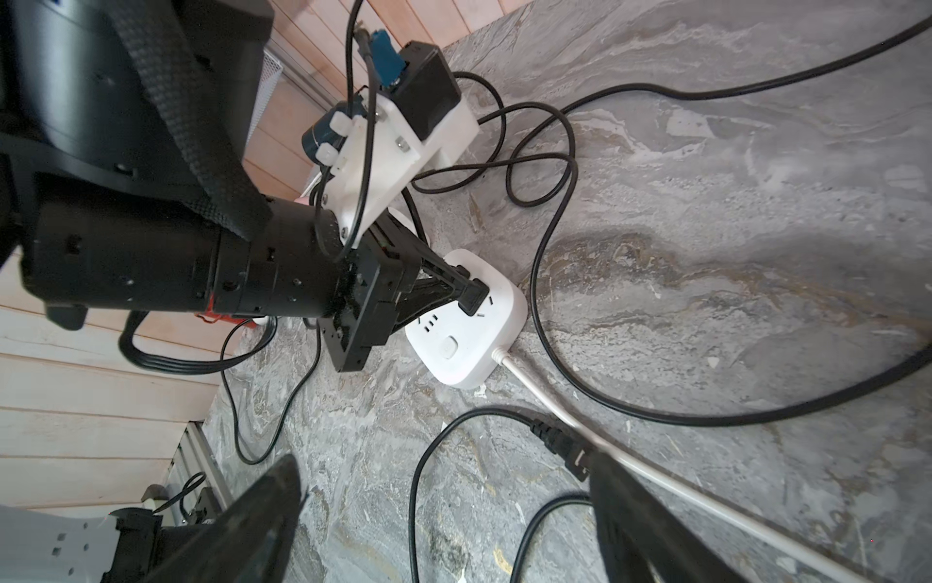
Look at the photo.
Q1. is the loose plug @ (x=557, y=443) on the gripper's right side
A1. Yes.

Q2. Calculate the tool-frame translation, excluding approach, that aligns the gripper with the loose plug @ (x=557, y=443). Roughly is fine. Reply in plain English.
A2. It's 0.07 m to the right and 0.09 m down in the gripper's frame.

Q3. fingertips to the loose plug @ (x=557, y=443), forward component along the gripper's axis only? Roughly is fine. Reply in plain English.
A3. About 0.08 m.

